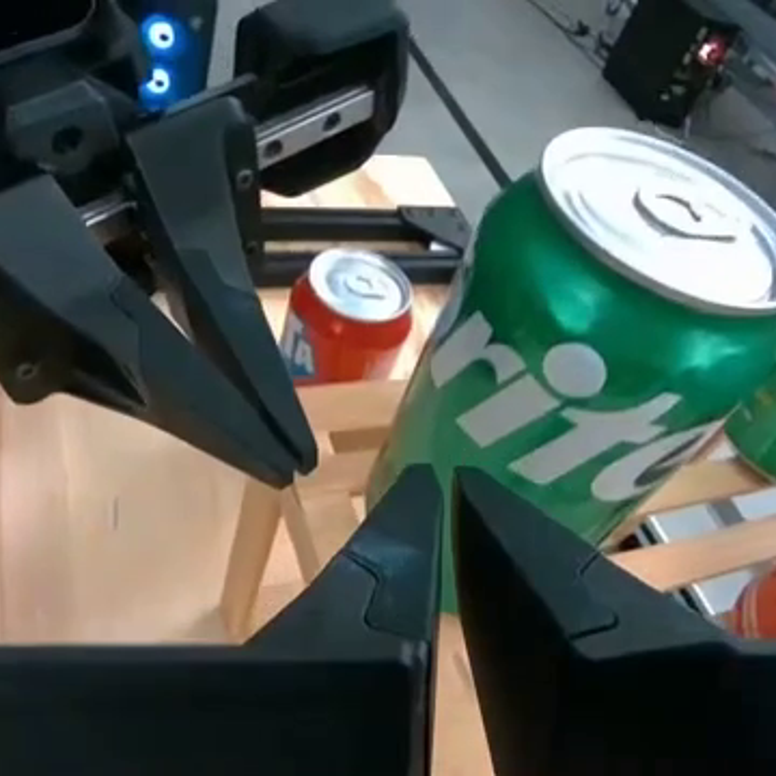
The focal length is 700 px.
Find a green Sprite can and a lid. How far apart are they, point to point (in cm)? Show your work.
Green Sprite can: pixel (604, 343), depth ≈ 12.3 cm
Lid: pixel (667, 216), depth ≈ 12.9 cm
Gap across the image ≈ 2.7 cm
Depth gap = 12.9 − 12.3 = 0.6 cm
Straight-line distance = √(gap across the image² + depth gap²) = √(2.7² + 0.6²) = 2.8 cm
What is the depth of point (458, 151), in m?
2.50
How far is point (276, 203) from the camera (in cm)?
58.3
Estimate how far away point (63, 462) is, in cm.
38.1
